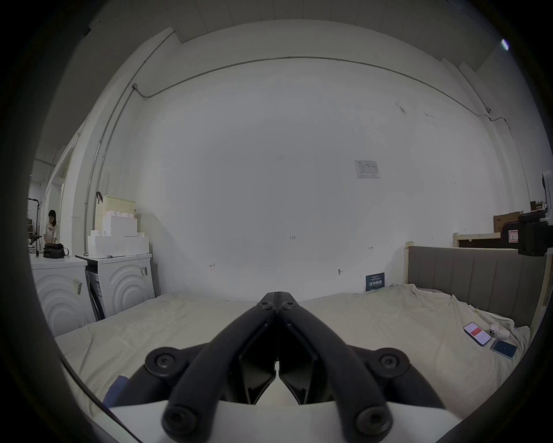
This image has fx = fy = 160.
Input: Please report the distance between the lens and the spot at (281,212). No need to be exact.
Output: approximately 119cm
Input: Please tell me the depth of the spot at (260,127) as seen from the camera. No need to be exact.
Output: approximately 127cm
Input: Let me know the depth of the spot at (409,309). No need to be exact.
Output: approximately 60cm
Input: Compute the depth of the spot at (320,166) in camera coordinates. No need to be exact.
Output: approximately 120cm
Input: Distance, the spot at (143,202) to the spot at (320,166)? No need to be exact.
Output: approximately 173cm
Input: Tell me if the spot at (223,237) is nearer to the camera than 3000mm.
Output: yes
